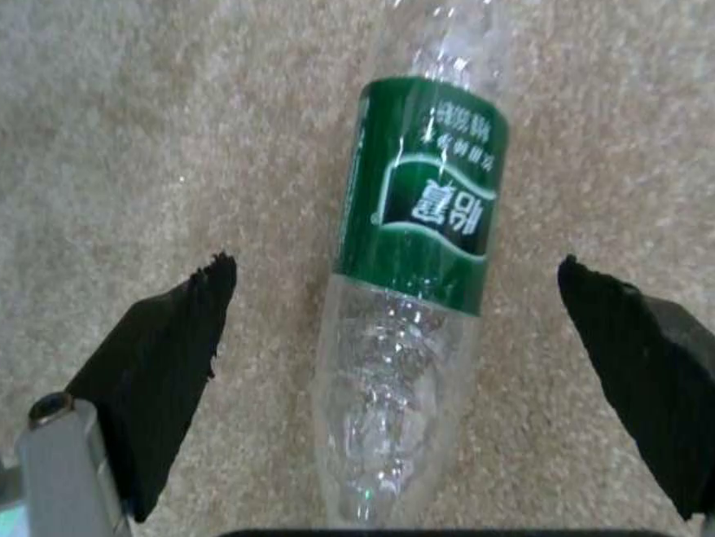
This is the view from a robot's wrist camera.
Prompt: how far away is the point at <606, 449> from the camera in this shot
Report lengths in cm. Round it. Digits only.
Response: 15

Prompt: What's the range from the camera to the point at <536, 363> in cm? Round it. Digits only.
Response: 16

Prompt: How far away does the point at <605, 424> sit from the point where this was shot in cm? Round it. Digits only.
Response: 15

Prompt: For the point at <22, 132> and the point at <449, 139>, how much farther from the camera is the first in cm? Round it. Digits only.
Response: 9

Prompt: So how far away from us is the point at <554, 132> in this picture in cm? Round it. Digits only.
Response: 17

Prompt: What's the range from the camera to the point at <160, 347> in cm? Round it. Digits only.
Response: 9

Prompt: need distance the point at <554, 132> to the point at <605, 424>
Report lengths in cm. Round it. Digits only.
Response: 9

